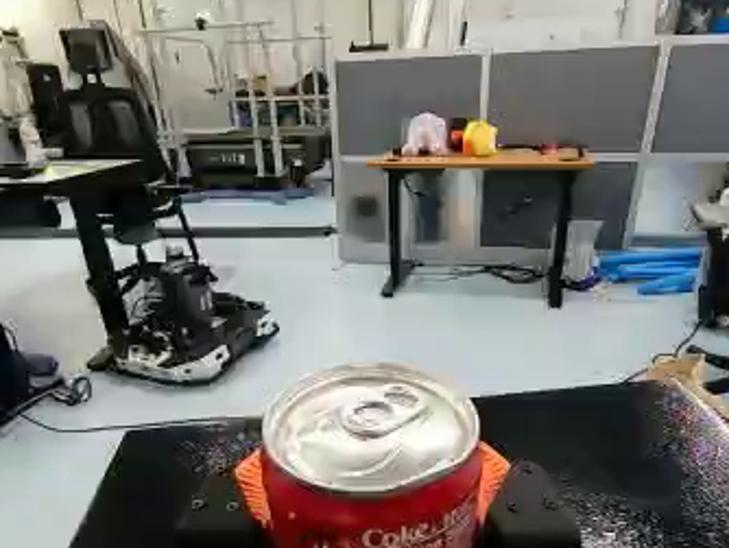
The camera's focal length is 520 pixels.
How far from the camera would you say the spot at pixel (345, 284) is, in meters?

Approx. 3.06 m.

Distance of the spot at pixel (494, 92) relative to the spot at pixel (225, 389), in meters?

Approx. 2.01 m.

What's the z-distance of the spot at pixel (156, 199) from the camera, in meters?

Approx. 2.66 m.

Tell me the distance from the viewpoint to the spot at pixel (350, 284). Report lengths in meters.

Approx. 3.06 m.

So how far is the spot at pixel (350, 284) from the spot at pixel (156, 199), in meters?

Approx. 1.10 m.

